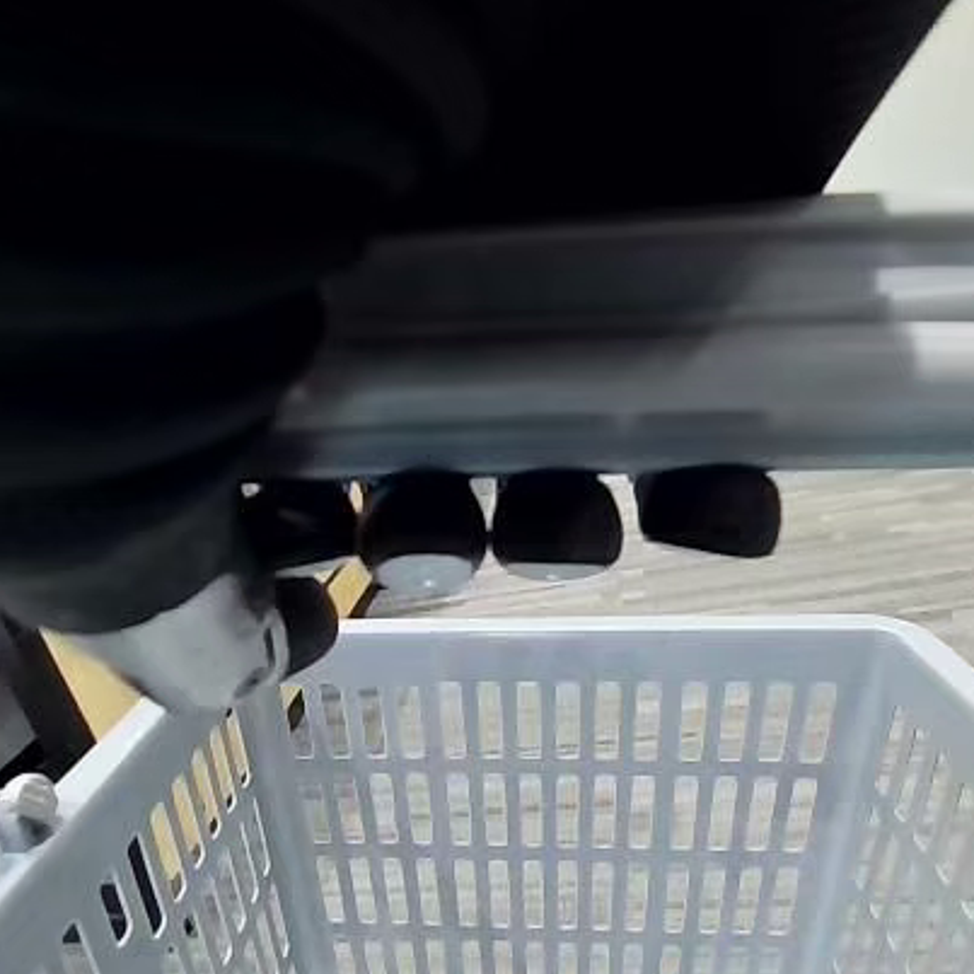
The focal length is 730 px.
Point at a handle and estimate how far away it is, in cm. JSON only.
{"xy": [864, 399], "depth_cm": 7.0}
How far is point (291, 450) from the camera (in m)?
0.08
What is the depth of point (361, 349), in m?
0.08
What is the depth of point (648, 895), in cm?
31.1
